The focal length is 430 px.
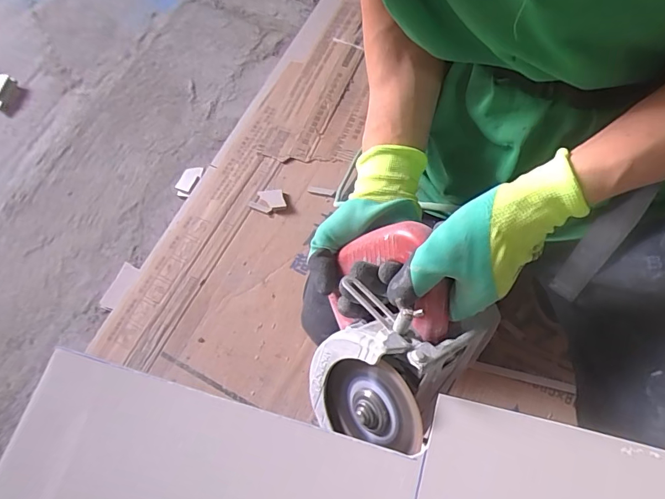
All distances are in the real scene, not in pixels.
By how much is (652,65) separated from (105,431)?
0.480 meters

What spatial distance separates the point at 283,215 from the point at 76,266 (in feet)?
1.345

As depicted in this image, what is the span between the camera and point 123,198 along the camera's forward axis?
0.881 metres

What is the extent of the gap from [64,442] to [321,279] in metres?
0.231

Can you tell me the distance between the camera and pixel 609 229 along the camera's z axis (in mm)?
395

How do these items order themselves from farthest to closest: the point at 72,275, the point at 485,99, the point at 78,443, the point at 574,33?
the point at 72,275 → the point at 485,99 → the point at 78,443 → the point at 574,33

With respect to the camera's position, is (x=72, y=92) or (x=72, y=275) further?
(x=72, y=92)

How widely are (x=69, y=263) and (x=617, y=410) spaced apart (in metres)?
0.902

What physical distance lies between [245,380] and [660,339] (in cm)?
56.4

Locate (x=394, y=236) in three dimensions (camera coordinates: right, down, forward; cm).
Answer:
(5.2, -1.1, 35.3)

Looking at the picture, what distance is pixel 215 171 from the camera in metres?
0.840

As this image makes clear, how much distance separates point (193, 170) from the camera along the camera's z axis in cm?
87.9

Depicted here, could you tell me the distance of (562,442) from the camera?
0.289 meters

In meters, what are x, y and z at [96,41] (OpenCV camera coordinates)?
(-0.533, -0.472, 1.005)

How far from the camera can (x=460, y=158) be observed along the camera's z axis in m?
0.438

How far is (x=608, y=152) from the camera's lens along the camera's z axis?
10.95 inches

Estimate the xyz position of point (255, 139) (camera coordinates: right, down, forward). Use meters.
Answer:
(-0.149, -0.217, 0.851)

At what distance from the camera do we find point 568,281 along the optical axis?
1.352ft

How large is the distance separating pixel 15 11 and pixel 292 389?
1.112 meters

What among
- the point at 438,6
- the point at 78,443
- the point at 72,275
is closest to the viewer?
the point at 438,6

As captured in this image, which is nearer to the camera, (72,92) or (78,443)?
(78,443)

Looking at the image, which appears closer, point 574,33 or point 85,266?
point 574,33

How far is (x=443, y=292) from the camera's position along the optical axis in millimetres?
341
